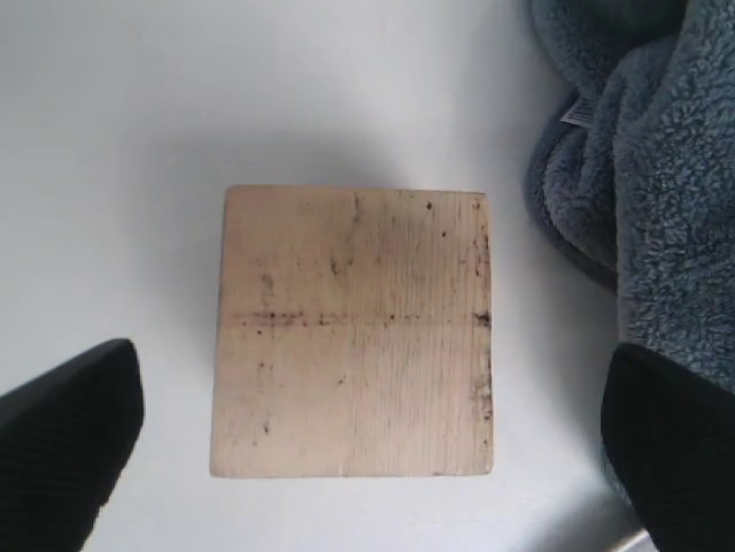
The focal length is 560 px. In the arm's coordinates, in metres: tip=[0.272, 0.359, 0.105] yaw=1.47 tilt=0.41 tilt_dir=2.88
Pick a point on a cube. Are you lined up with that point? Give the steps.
Cube: pixel (353, 331)
Where the gripper would land: (360, 381)
Error right in the picture: about -0.001 m
Error up in the picture: about 0.013 m
Picture right, in the arm's axes = (cos(yaw), sin(yaw)) = (cos(1.47), sin(1.47)) = (0.101, 0.995)
Picture up, in the arm's axes = (-sin(yaw), cos(yaw)) = (-0.995, 0.101)
Move = error right * picture right + error up * picture up = -0.001 * (0.101, 0.995) + 0.013 * (-0.995, 0.101) = (-0.013, 0.000) m
Goal = tip + move = (0.272, 0.359) + (-0.013, 0.000) = (0.259, 0.359) m
Length of the move = sqrt((-0.013)^2 + 0.000^2) = 0.013 m
Lined up (within 0.02 m)? 0.013 < 0.02, so yes
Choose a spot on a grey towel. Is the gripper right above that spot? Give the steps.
Grey towel: pixel (657, 206)
Where the gripper would land: (360, 381)
Error right in the picture: about 0.089 m
Error up in the picture: about 0.051 m
Picture right, in the arm's axes = (cos(yaw), sin(yaw)) = (cos(1.47), sin(1.47)) = (0.101, 0.995)
Picture up, in the arm's axes = (-sin(yaw), cos(yaw)) = (-0.995, 0.101)
Move = error right * picture right + error up * picture up = 0.089 * (0.101, 0.995) + 0.051 * (-0.995, 0.101) = (-0.042, 0.094) m
Goal = tip + move = (0.272, 0.359) + (-0.042, 0.094) = (0.230, 0.453) m
Length of the move = sqrt((-0.042)^2 + 0.094^2) = 0.103 m
Lined up (within 0.02 m)? 0.103 >= 0.02, so no
